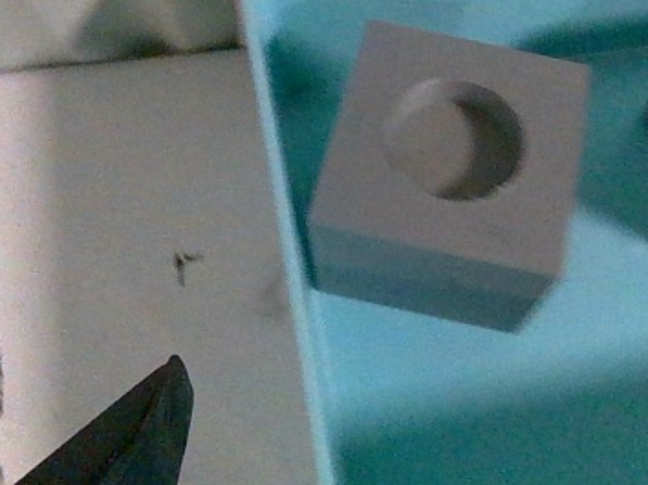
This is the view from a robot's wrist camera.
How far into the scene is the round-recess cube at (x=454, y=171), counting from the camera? approx. 0.259 m
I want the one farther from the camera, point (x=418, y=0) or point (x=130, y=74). point (x=130, y=74)
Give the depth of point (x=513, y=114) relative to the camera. approx. 0.261 m
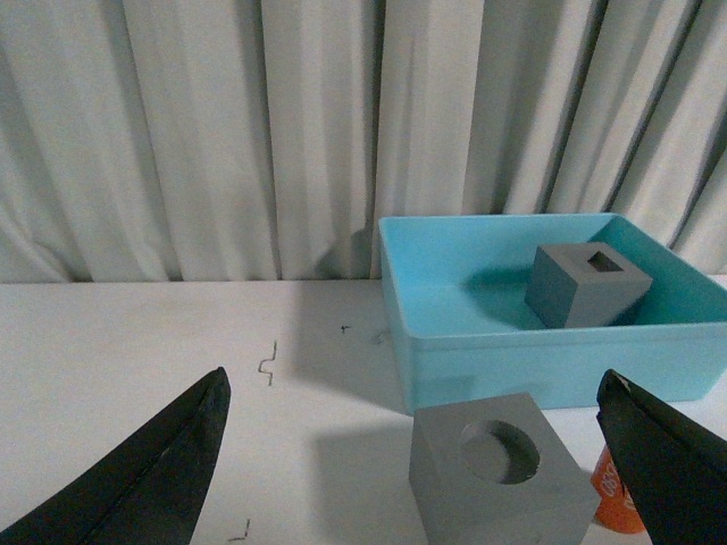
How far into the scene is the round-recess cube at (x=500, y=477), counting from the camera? approx. 0.291 m
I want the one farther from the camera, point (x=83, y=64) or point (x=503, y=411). point (x=83, y=64)
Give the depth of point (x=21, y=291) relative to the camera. approx. 0.598 m
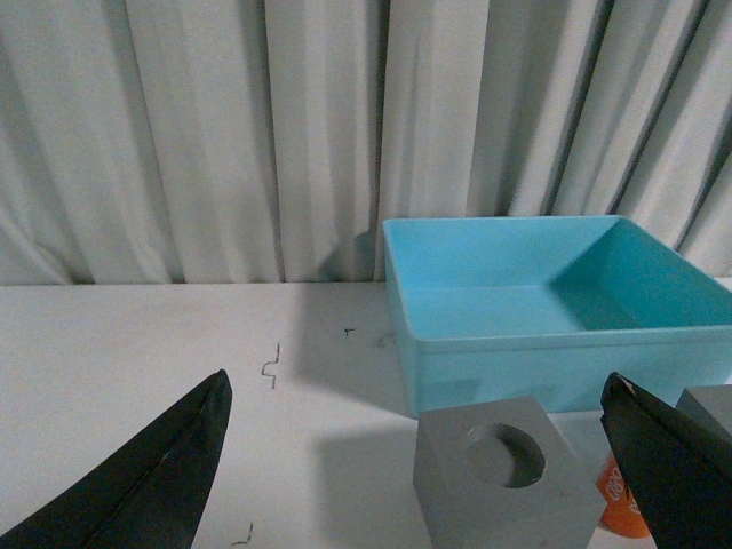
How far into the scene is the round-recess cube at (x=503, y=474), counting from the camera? approx. 0.296 m
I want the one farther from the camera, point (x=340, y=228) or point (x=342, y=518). point (x=340, y=228)
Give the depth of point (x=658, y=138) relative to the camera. approx. 0.534 m
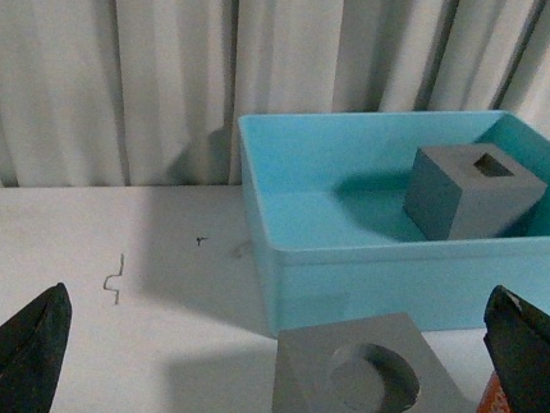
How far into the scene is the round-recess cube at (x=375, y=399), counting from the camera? approx. 0.310 m
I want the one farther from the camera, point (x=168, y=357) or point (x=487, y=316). point (x=168, y=357)
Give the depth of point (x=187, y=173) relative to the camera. approx. 0.609 m
